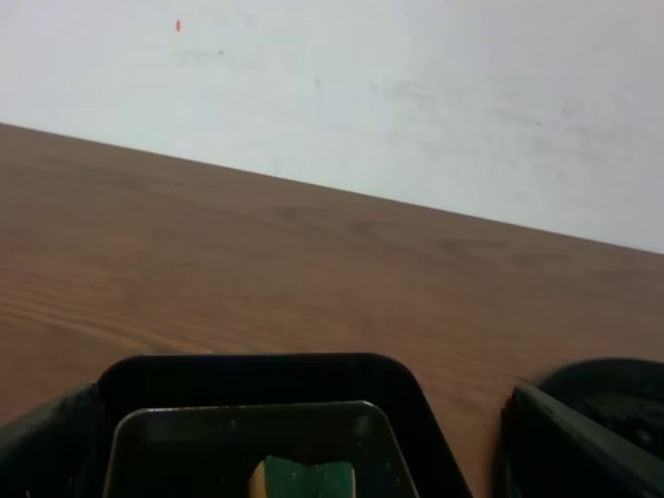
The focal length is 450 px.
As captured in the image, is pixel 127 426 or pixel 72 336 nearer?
pixel 127 426

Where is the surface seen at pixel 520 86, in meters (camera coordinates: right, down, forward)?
(0.223, -0.193, 0.544)

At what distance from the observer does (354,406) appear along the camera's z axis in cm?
30.7

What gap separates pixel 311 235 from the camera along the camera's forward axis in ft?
1.626

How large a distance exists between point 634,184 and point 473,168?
0.209 meters

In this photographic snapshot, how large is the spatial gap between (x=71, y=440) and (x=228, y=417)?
210 millimetres

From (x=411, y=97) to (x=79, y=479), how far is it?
1.770 ft

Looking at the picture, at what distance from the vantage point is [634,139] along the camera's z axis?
57.4 centimetres

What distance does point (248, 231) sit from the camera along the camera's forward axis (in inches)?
18.78

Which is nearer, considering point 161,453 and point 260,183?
point 161,453

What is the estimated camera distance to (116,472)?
23.5 cm

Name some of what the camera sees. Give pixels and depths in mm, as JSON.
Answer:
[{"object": "small rectangular tray", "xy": [260, 376], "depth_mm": 280}]

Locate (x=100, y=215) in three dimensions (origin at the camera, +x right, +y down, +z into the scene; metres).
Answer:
(-0.238, -0.035, 0.445)

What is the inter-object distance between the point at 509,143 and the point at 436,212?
0.124 meters

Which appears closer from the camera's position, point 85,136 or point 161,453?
point 161,453

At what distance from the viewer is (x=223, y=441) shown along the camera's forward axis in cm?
26.4

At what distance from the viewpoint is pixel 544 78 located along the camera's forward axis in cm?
53.9

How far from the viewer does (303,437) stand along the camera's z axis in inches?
10.98
